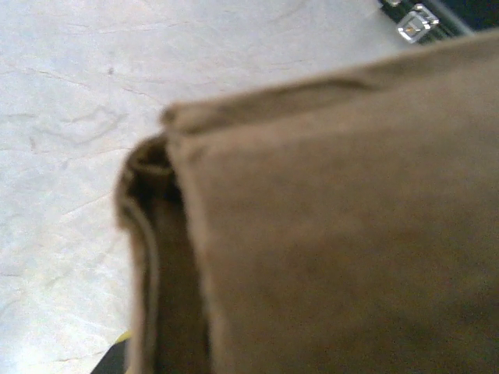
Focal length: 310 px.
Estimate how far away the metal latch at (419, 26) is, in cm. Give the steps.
Actual span ≈ 2.6 cm
Endpoints: (407, 14), (426, 33)
Span in pixels = √((426 − 407)² + (33 − 14)²) = 27 px
Depth = focal length × actual span / span in pixels = 310 × 2.6 / 27 = 29.9 cm
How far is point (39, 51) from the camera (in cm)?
32.6
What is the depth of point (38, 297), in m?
0.322
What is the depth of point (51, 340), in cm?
32.1
